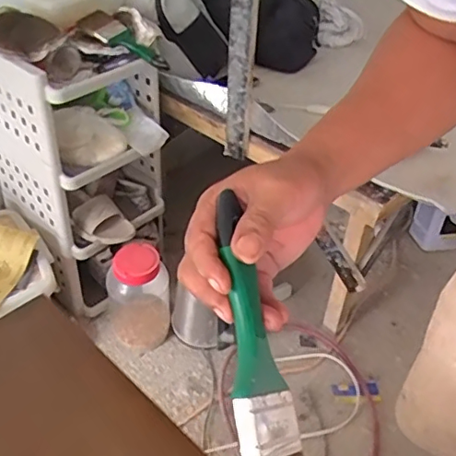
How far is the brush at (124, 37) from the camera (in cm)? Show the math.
Edge pixels: (74, 30), (167, 64)
True size across the line of sight ≈ 21.3 cm
Apparent size = √((167 − 74)² + (64 − 30)²) = 99 px
Focal length ≈ 540 px
Distance from the camera = focal length × true size ÷ apparent size = 540 × 21.3 ÷ 99 = 116.2 cm
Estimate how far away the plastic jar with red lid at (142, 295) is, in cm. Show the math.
Edge pixels: (136, 240), (139, 351)
True size across the line of sight ≈ 26.2 cm
Apparent size = √((139 − 136)² + (351 − 240)²) = 111 px
Distance from the camera = focal length × true size ÷ apparent size = 540 × 26.2 ÷ 111 = 127.5 cm
